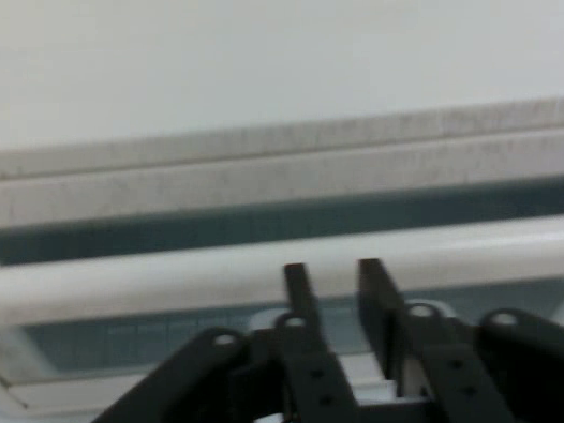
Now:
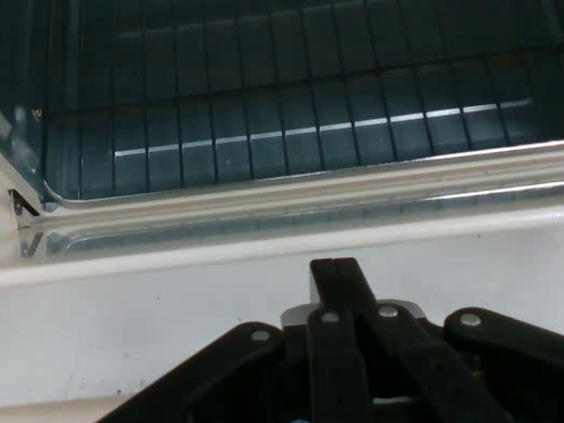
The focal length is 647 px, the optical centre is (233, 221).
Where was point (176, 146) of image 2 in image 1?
[163, 328]
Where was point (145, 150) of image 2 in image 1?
[135, 331]
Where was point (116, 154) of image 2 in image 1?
[108, 335]
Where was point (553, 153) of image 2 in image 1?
hidden
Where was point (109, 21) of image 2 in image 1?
hidden
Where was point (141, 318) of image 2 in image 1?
out of view
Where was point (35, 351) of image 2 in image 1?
out of view
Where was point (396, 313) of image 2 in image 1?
on the gripper
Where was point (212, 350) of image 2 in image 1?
on the gripper
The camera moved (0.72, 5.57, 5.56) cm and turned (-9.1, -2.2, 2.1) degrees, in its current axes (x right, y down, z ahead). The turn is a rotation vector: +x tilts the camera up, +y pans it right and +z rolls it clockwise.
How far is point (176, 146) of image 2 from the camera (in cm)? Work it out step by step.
Same point in image 1: (163, 328)
Lens distortion: small
Corrected for the turn = (163, 328) rotated by (9.1, 2.2, -2.1) degrees = (191, 226)
Parallax in y = 226 - 146 = 80 px
Pixels from centre = 226 - 221 = 5 px
Depth = (focal length * move down - pixels from centre * move ahead) / parallax = (647 * 5.57 - 5 * 5.56) / 80 = (3603.79 - 27.8) / 80 = 3575.99 / 80 = 44.7 cm
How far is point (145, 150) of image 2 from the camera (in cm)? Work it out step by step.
Same point in image 1: (135, 331)
Lens distortion: small
Corrected for the turn = (135, 331) rotated by (9.1, 2.2, -2.1) degrees = (164, 230)
Parallax in y = 230 - 150 = 80 px
Pixels from centre = 230 - 221 = 9 px
Depth = (focal length * move down - pixels from centre * move ahead) / parallax = (647 * 5.57 - 9 * 5.56) / 80 = (3603.79 - 50.04) / 80 = 3553.75 / 80 = 44.4 cm
